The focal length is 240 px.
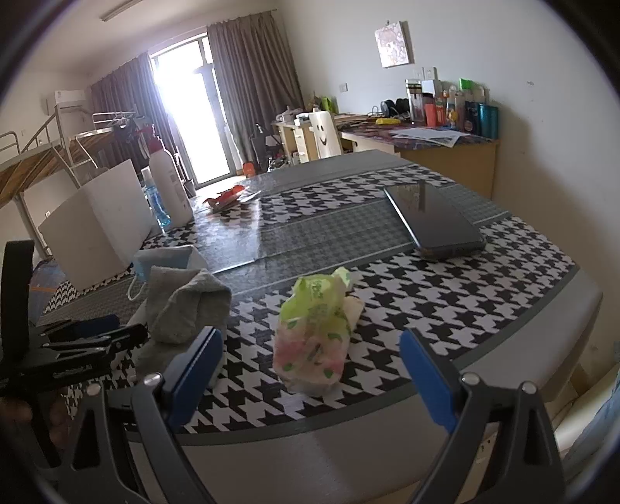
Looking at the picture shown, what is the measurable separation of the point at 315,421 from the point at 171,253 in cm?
20.0

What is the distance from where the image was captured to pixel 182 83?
257.1 cm

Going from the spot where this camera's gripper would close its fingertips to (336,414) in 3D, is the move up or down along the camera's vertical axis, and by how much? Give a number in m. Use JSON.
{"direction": "down", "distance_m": 0.052}

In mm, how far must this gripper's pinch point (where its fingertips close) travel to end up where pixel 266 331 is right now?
63

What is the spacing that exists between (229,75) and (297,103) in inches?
48.22

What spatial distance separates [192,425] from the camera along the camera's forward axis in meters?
0.120

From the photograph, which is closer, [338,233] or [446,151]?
[338,233]

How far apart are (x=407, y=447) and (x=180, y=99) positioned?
14.352 ft

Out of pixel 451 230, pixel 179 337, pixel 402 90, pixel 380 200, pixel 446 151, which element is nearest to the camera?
pixel 179 337

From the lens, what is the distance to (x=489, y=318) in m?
0.142

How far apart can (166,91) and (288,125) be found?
8.678 ft

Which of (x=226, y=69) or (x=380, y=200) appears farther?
(x=226, y=69)

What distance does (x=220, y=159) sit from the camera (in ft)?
11.546

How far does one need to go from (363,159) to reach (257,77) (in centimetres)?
364.8

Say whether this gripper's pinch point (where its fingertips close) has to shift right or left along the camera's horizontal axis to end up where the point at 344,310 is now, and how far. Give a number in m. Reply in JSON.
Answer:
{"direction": "right", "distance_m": 0.022}

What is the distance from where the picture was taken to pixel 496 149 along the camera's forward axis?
0.699 metres

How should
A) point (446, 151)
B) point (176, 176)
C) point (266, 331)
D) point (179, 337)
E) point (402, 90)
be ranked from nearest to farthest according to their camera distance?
point (179, 337) < point (266, 331) < point (176, 176) < point (446, 151) < point (402, 90)

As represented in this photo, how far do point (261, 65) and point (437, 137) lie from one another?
3.562m

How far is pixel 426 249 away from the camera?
201 mm

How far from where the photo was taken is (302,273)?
8.90 inches

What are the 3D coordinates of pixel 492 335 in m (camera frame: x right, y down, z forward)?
(0.133, 0.052, 0.130)

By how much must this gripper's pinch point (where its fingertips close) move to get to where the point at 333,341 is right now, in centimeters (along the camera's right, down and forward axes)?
(1.2, 1.0, 0.7)

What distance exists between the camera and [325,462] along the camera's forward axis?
0.096 metres

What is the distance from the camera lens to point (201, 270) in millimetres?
189

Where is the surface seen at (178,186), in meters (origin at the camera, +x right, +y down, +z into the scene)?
(-0.238, -0.141, 0.366)

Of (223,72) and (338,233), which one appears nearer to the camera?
(338,233)

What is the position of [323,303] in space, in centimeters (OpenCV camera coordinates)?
(0.8, 2.4, 14.5)
